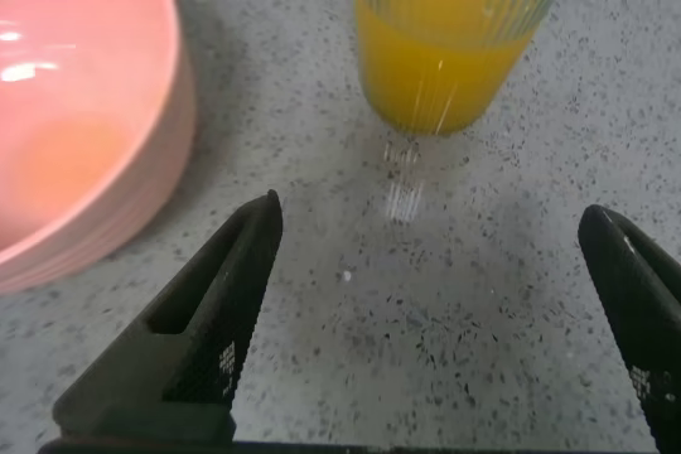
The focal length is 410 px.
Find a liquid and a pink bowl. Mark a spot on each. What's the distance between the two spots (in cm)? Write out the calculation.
Liquid: at (442, 46), depth ≈ 14.5 cm
Pink bowl: at (93, 86), depth ≈ 18.2 cm
Offset across the image ≈ 15.2 cm
Depth offset = 18.2 − 14.5 = 3.7 cm
Straight-line distance = √(offset across the image² + depth offset²) = √(15.2² + 3.7²) = 15.6 cm
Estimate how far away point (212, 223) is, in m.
0.182
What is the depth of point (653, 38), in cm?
24.0
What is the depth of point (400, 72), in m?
0.165
